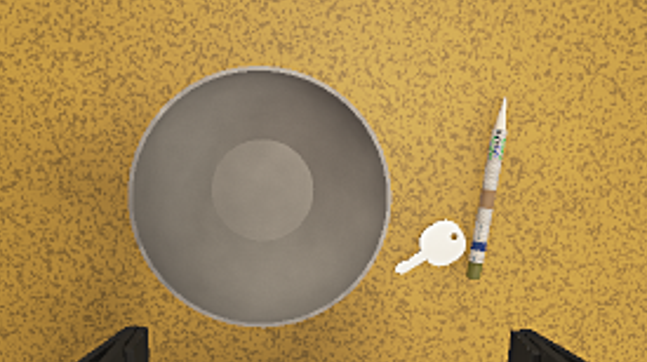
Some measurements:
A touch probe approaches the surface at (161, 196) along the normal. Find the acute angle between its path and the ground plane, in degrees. Around 32 deg.
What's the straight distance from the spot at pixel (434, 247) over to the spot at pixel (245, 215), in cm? Around 10.6 centimeters.
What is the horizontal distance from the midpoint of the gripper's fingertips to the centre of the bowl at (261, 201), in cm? Around 3.1 centimeters.
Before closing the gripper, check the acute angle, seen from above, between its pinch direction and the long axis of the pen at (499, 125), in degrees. Around 84 deg.
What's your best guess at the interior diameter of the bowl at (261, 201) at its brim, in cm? Around 11.6 centimeters.
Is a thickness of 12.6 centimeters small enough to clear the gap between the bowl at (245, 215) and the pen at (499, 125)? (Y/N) N.
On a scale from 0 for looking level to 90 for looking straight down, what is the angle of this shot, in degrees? Around 83 deg.
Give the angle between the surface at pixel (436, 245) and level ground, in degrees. Around 1 deg.
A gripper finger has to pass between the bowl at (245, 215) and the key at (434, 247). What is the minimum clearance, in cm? Around 4.1 centimeters.
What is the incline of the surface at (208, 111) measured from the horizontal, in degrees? Around 56 deg.
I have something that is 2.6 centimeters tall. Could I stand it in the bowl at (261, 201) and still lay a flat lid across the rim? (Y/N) Y.
